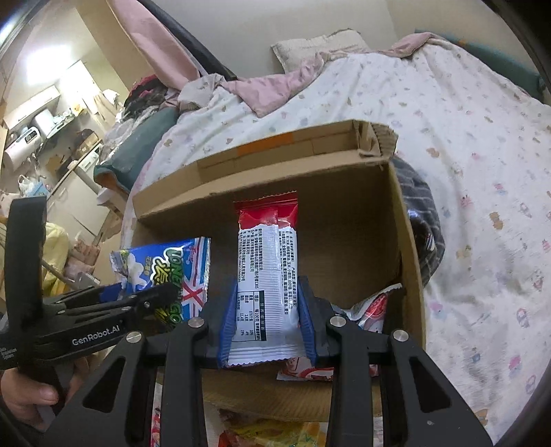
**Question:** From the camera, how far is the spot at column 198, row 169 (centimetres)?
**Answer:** 37.2 cm.

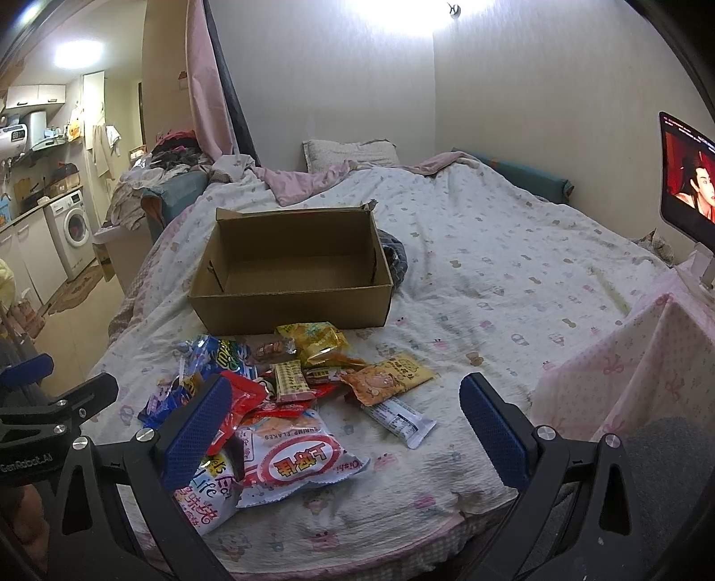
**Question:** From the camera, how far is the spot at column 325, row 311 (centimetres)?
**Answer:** 37.6 cm.

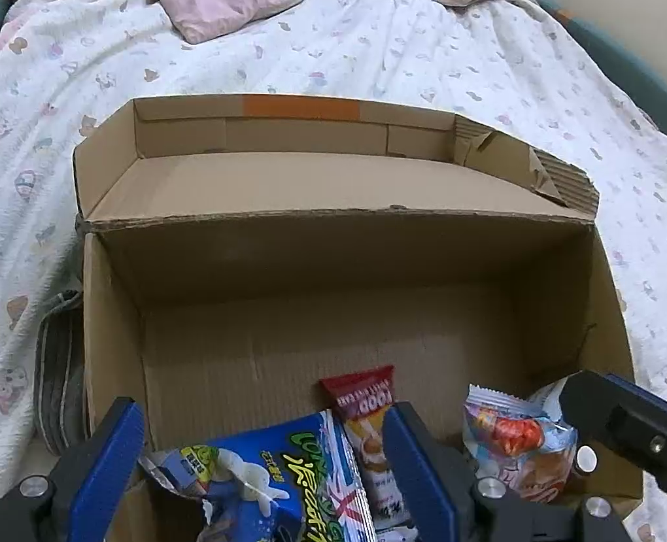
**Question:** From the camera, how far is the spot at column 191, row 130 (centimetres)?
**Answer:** 28.3 cm.

